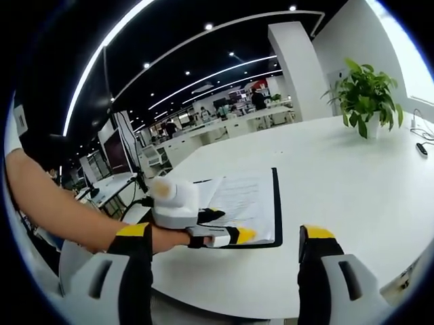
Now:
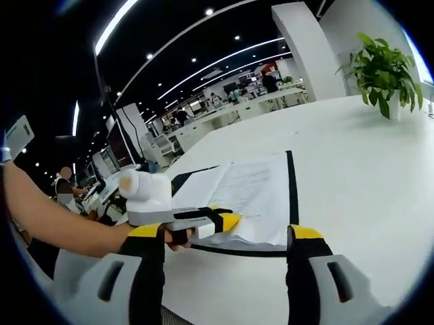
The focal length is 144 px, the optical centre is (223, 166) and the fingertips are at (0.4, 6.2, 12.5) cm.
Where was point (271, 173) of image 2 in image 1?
[259, 187]
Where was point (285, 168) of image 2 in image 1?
[270, 182]
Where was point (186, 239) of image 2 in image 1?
[203, 244]
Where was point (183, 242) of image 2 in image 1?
[198, 246]
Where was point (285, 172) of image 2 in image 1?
[271, 186]
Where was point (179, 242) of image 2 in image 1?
[194, 245]
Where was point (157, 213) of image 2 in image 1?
[186, 219]
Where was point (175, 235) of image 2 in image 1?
[193, 238]
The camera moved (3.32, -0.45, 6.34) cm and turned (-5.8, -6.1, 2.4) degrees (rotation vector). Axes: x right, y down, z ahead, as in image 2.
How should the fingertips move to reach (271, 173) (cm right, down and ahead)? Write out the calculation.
Same point in image 1: (259, 187)
Lens distortion: small
Without the rotation = (259, 187) rotated by (5.8, 6.1, -2.4) degrees = (276, 171)
Disparity in x = 276 - 271 = 5 px, too small to triangulate
Depth ≈ 32.8 cm
Right of the camera ≈ 11.5 cm
Down from the camera ≈ 1.8 cm
From the fingertips = (right, down, depth) - fingertips = (11.5, 1.8, 32.8) - (0.4, 6.2, 12.5) = (11.1, -4.4, 20.3) cm
Between the fingers? no
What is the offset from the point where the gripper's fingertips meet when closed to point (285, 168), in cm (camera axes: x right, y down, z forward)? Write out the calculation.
Same point in image 1: (270, 182)
Lens distortion: small
Without the rotation = (270, 182) rotated by (5.8, 6.1, -2.4) degrees = (288, 165)
Disparity in x = 288 - 285 = 3 px, too small to triangulate
Depth ≈ 32.7 cm
Right of the camera ≈ 15.1 cm
Down from the camera ≈ 0.5 cm
From the fingertips = (right, down, depth) - fingertips = (15.1, 0.5, 32.7) - (0.4, 6.2, 12.5) = (14.7, -5.7, 20.2) cm
Between the fingers? no
